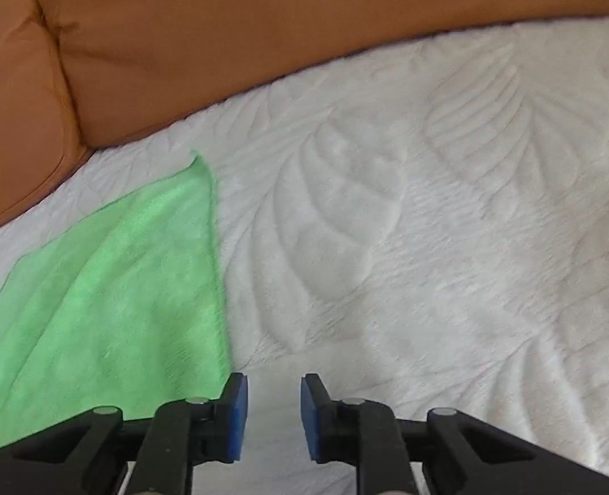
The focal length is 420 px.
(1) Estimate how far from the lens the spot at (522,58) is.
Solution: around 13.3 inches
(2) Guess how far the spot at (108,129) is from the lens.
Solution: around 18.1 inches
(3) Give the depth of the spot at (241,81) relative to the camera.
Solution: around 16.9 inches
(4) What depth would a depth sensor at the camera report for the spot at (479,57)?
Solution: around 14.1 inches
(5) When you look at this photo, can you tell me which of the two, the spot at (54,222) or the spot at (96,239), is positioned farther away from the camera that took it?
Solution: the spot at (54,222)
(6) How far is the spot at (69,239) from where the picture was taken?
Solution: around 13.0 inches
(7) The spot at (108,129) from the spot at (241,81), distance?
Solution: around 6.9 inches
